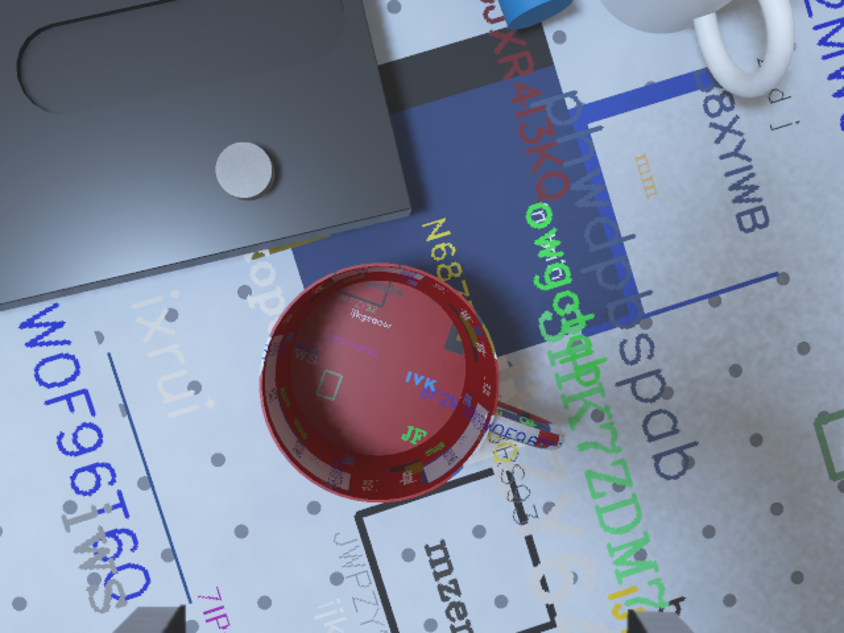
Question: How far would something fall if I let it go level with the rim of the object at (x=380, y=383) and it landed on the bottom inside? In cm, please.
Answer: 6.8

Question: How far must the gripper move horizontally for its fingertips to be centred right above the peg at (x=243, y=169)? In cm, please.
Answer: 12.0

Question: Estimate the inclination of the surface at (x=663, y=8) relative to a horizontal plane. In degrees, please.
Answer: 87

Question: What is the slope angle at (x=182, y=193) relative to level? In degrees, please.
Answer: 0

